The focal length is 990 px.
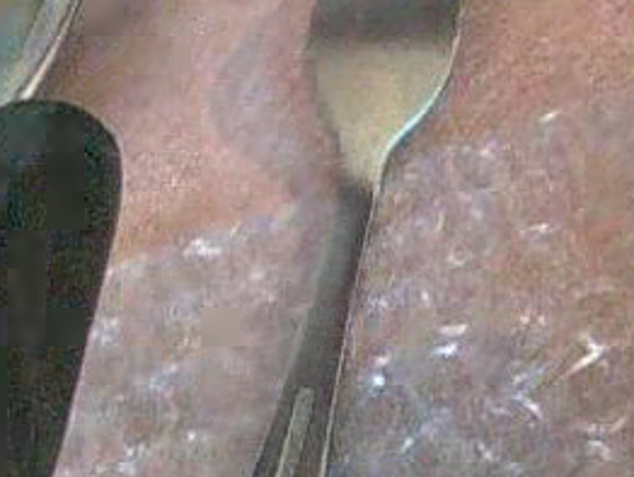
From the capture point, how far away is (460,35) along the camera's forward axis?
0.169m

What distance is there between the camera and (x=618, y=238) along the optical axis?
14.0 centimetres

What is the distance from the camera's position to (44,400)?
0.280ft

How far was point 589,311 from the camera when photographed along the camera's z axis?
0.135 meters

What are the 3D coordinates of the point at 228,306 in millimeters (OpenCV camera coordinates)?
(-13, 10, 147)

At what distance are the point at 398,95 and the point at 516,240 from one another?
0.102ft

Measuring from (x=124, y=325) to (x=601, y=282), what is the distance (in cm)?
6.9

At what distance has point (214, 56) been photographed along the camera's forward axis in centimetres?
17.8

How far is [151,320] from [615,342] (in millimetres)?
67

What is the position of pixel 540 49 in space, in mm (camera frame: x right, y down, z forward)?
(39, -32, 164)

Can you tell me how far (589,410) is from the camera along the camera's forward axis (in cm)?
12.7

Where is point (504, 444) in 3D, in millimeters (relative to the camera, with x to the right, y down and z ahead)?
(24, 26, 127)

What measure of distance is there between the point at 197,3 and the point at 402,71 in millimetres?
51

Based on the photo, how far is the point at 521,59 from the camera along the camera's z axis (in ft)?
0.536

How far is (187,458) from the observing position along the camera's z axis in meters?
0.135

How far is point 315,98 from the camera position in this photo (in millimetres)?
161

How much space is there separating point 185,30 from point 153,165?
0.106 feet

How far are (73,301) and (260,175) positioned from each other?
2.81 inches
